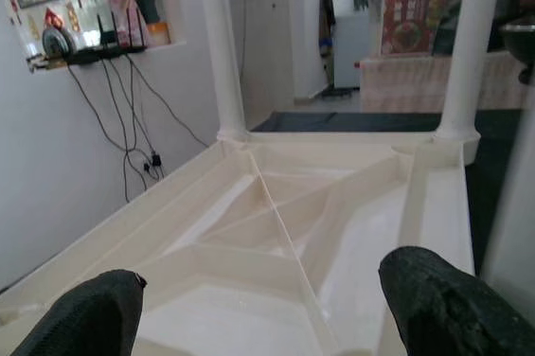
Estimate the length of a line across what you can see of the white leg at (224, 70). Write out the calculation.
Actual size ~ 3.9 cm
Endpoints: (213, 71), (237, 69)
Size in pixels = sqrt((237 - 213)**2 + (71 - 69)**2) = 24 px
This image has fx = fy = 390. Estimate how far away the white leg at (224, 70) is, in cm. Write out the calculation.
Distance = focal length * actual size / size in pixels = 390 * 3.9 / 24 = 63.4 cm
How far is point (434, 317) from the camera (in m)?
0.08
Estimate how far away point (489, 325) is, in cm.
6.3
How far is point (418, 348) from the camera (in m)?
0.08
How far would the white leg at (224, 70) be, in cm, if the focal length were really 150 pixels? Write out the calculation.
Distance = focal length * actual size / size in pixels = 150 * 3.9 / 24 = 24.4 cm
